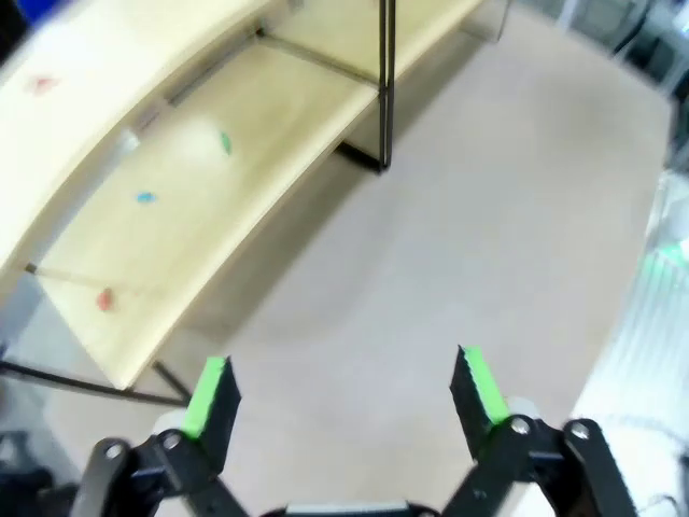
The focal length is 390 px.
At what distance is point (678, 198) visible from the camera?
0.628 metres

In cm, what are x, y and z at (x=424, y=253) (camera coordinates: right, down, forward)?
(10.3, -1.4, 49.9)

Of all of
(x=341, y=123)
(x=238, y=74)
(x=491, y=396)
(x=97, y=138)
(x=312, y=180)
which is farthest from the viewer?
(x=312, y=180)

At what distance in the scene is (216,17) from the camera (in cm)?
18.7

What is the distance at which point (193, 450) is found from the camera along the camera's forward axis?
0.086 metres

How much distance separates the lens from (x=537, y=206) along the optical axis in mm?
514

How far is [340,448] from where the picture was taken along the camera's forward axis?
420mm

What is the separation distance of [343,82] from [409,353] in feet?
1.059

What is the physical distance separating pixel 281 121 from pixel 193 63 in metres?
0.206

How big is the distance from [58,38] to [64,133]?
12.8 centimetres

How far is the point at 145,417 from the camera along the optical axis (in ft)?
1.438

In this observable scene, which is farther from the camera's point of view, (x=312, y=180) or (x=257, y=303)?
(x=312, y=180)

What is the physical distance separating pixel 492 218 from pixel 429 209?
90 millimetres

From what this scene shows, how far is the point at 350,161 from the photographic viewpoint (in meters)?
0.556

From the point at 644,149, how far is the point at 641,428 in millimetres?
503

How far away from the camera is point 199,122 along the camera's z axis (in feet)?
1.301

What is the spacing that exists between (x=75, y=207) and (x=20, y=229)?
0.844ft

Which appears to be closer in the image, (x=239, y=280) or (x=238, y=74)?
(x=238, y=74)

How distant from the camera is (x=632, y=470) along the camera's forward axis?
1.570ft

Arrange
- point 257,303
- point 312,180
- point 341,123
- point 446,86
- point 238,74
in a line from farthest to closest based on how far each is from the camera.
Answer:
point 446,86, point 312,180, point 257,303, point 238,74, point 341,123

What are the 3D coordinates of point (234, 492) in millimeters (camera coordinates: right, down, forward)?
(-134, 276, 404)

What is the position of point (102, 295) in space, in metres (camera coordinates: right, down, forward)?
(-0.235, 0.030, 0.328)
